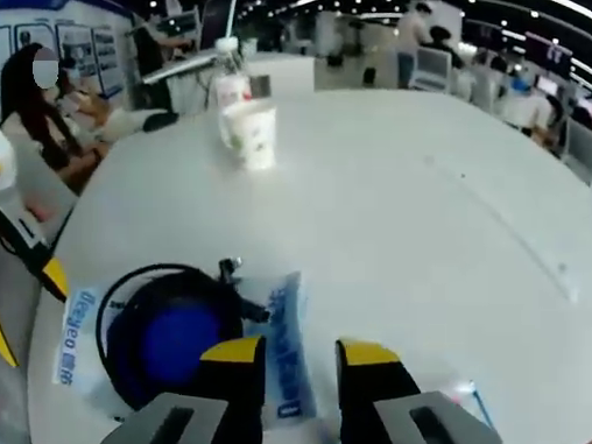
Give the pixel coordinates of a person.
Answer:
(36, 108)

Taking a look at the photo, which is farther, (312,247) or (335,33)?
(335,33)

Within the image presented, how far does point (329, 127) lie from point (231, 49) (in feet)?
0.74

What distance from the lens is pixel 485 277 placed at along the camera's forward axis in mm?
174

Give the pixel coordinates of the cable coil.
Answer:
[159,336]

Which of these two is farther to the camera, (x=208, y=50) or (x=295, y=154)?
(x=208, y=50)

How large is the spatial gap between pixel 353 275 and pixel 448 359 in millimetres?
101

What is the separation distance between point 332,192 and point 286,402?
21.6 centimetres

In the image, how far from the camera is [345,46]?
3.74 meters

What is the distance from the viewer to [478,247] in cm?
20.2

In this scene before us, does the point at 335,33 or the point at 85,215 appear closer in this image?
the point at 85,215

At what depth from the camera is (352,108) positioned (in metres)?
0.53

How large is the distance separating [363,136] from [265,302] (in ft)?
1.10

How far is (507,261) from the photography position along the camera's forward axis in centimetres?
18.4

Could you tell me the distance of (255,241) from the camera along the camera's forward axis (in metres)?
0.22

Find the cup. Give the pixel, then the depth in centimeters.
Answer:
(248, 131), 27.6 centimeters

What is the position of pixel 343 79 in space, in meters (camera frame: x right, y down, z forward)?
(0.877, -2.676, 4.043)

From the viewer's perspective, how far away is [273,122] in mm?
287

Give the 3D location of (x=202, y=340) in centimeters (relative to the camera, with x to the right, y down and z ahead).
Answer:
(-6.2, 7.8, 14.2)

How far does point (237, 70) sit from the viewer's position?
1.006 ft
